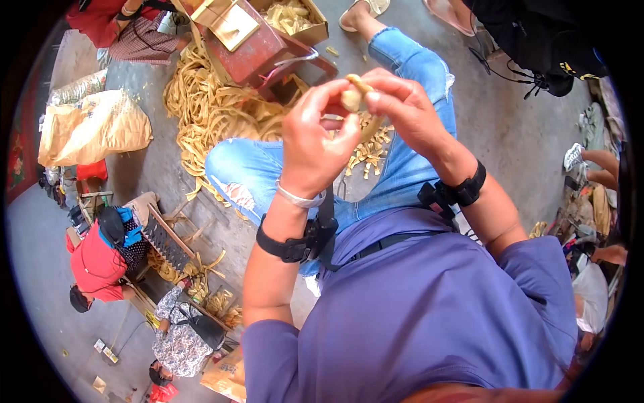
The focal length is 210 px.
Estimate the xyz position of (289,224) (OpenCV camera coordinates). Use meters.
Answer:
(-0.033, 0.029, 0.223)

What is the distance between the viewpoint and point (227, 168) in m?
0.340

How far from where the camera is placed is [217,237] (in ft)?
3.616

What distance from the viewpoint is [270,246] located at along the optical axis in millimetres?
236

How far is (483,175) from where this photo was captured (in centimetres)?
21.0

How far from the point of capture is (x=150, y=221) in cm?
75.3

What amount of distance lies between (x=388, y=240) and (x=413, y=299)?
15.4 cm

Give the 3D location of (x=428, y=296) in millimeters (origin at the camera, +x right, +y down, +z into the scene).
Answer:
(107, 97, 166)

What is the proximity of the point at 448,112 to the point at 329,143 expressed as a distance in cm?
31.8

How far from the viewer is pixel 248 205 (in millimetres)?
365

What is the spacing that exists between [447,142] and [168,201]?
55.50 inches

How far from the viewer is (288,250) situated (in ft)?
0.785

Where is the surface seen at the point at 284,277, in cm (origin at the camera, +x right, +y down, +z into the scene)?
(-4.7, 10.7, 26.0)

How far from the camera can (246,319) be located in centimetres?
25.3

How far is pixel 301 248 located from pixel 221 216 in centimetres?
91.4

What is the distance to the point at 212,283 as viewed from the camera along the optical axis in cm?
126.9

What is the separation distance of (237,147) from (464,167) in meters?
0.367
